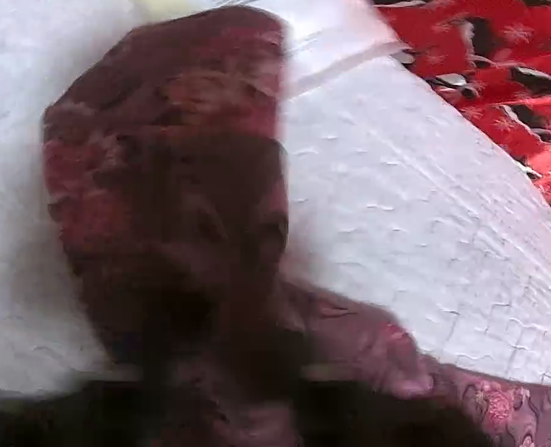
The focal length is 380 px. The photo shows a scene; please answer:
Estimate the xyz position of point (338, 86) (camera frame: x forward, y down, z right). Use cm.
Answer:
(19.9, -7.6, 3.7)

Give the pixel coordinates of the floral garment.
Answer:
[173, 170]

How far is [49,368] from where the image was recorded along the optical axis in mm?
111

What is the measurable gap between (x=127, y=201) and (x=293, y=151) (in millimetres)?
90

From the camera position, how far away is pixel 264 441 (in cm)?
10.5

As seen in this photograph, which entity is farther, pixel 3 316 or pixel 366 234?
pixel 366 234

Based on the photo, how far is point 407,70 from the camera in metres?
0.217

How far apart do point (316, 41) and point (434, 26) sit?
68mm

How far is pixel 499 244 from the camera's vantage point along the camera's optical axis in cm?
20.8

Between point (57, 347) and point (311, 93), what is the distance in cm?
17.0

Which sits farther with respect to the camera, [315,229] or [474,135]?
[474,135]

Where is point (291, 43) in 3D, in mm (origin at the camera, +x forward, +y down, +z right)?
(183, -94, 10)

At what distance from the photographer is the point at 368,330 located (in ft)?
0.494

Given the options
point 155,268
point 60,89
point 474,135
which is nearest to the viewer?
point 155,268

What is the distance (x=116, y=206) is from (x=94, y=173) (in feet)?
0.048

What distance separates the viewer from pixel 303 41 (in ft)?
0.608

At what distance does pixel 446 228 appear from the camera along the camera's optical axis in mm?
195

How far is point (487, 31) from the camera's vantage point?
159 mm
